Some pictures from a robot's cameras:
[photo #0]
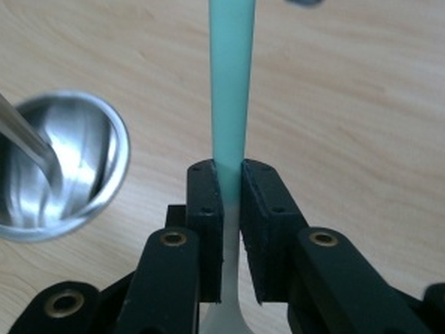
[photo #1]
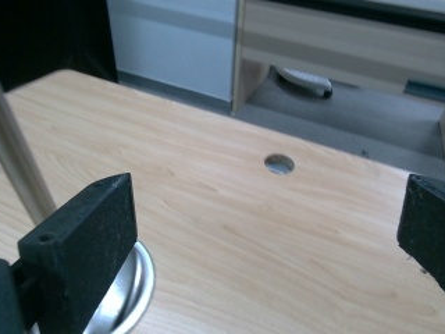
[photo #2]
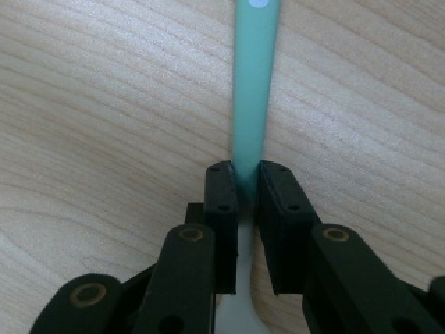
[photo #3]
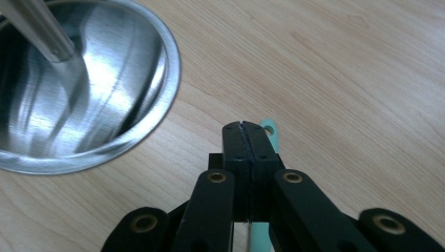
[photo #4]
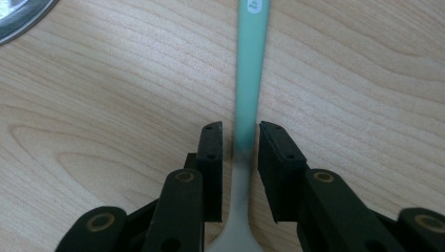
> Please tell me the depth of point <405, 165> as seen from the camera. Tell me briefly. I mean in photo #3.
The depth of point <405, 165> is 15.6 cm.
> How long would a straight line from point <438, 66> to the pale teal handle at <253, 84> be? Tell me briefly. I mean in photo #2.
distance from point <438, 66> to the pale teal handle at <253, 84> is roughly 7.1 cm
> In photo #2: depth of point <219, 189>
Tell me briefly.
The range from the camera to point <219, 189> is 7.9 cm.
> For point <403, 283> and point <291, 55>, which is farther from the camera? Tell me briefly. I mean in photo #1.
For point <403, 283> versus point <291, 55>, the deeper object is point <291, 55>.
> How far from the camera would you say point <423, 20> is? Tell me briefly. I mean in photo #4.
Seen from the camera, point <423, 20> lies at a depth of 11.3 cm.
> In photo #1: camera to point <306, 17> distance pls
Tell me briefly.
The depth of point <306, 17> is 128.3 cm.
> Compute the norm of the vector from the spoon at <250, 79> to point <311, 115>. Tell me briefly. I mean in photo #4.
The distance separating the spoon at <250, 79> and point <311, 115> is roughly 4.2 cm.
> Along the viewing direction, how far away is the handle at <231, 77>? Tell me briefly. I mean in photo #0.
Along the camera's viewing axis, the handle at <231, 77> is 8.3 cm out.
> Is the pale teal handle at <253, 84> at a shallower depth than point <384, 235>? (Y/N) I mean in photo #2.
Y
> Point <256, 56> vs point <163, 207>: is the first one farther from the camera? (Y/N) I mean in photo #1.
Y
